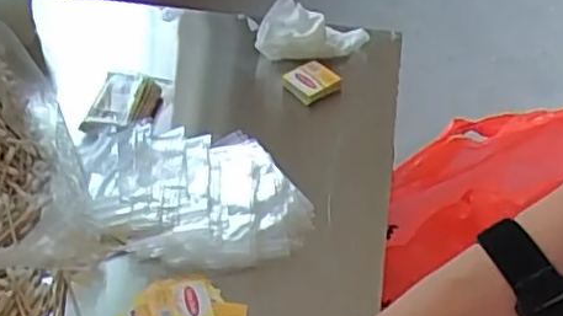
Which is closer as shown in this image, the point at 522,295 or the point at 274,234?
the point at 522,295

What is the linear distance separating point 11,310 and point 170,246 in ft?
0.398

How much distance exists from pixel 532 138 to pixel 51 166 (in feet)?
2.005

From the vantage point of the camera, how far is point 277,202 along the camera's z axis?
0.576m

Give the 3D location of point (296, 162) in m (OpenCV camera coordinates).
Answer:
(0.014, 0.005, 0.697)

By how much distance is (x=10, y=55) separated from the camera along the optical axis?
0.668 metres

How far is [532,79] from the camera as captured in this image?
162.2 centimetres

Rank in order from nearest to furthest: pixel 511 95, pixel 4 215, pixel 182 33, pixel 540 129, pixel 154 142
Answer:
1. pixel 4 215
2. pixel 154 142
3. pixel 182 33
4. pixel 540 129
5. pixel 511 95

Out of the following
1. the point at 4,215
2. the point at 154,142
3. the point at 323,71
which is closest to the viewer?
the point at 4,215

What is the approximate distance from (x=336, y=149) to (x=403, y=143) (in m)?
0.905

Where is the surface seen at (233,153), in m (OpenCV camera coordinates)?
(-0.041, -0.004, 0.615)

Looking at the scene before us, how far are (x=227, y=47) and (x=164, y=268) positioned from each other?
283 mm

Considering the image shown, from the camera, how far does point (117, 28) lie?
830 mm

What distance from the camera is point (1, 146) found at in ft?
1.988

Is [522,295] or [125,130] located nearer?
[522,295]

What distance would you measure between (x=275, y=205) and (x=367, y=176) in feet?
0.553

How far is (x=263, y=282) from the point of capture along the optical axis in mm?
545

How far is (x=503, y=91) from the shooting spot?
5.309 feet

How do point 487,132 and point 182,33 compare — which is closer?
point 182,33

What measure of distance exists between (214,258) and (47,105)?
0.218 meters

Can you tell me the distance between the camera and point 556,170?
101.0cm

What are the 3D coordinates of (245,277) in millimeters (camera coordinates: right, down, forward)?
(-27, 90, 542)

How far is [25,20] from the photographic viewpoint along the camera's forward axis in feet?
2.386
